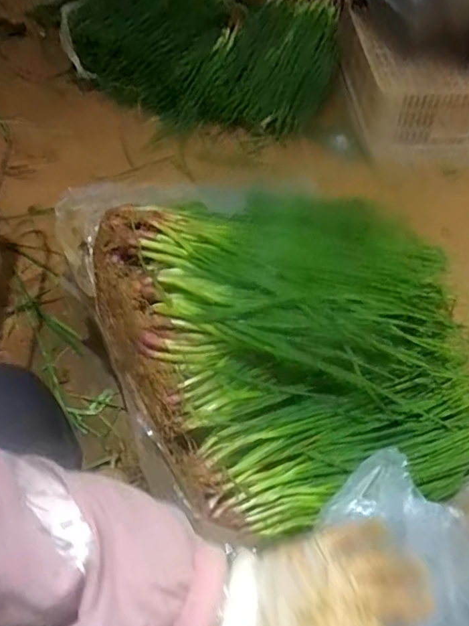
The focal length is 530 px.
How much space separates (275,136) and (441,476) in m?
0.972

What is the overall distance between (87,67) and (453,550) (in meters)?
1.497

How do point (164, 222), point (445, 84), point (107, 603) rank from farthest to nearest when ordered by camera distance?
point (445, 84) → point (164, 222) → point (107, 603)

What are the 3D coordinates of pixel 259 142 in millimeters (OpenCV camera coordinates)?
(65, -439, 1398)

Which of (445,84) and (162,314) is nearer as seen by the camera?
(162,314)

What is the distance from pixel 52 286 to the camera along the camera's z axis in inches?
43.32

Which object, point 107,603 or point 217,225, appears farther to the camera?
point 217,225

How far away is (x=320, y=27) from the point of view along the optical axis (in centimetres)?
138.2

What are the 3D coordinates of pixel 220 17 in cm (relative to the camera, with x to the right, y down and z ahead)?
(-4.0, -86.9, 161.3)

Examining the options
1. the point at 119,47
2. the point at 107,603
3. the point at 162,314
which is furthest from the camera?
the point at 119,47

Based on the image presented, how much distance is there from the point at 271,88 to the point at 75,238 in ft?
2.627

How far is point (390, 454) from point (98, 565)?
0.359m

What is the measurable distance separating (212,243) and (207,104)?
0.836m

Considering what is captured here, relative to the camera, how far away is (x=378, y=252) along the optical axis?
2.342 feet

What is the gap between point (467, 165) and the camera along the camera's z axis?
4.291 ft

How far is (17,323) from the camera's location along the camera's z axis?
1028mm

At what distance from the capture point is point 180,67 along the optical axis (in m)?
1.526

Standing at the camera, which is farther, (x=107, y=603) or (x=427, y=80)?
(x=427, y=80)

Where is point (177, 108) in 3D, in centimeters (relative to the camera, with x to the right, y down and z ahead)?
(-15.2, -54.6, 146.1)

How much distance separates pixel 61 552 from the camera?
301 mm

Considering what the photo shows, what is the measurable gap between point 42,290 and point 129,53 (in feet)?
2.533

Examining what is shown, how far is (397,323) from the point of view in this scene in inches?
27.46

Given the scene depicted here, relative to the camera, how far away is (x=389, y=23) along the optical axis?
1308mm
